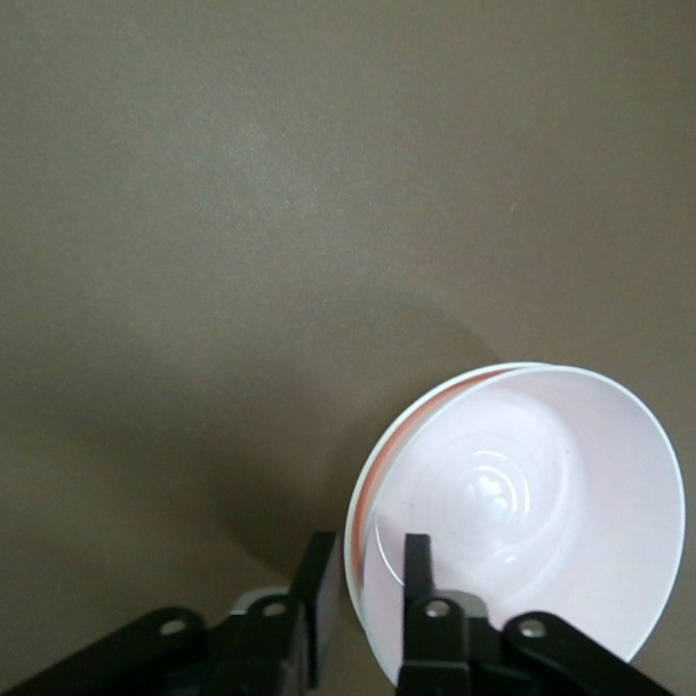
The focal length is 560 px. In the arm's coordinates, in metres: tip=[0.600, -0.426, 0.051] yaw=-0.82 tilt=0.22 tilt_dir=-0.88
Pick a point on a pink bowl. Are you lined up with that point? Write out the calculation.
Pink bowl: at (518, 495)
Going straight down, the gripper lands at: (362, 543)
Offset right in the picture: about 0.064 m
Offset up in the picture: about 0.001 m
Picture right, in the arm's axes = (cos(yaw), sin(yaw)) = (cos(-0.82), sin(-0.82)) = (0.682, -0.731)
Picture up, in the arm's axes = (-sin(yaw), cos(yaw)) = (0.731, 0.682)
Move = offset right * picture right + offset up * picture up = 0.064 * (0.682, -0.731) + 0.001 * (0.731, 0.682) = (0.044, -0.046) m
Goal = tip + move = (0.600, -0.426) + (0.044, -0.046) = (0.644, -0.472) m
Length of the move = sqrt(0.044^2 + (-0.046)^2) = 0.064 m
Lined up (within 0.02 m)? 0.064 >= 0.02, so no
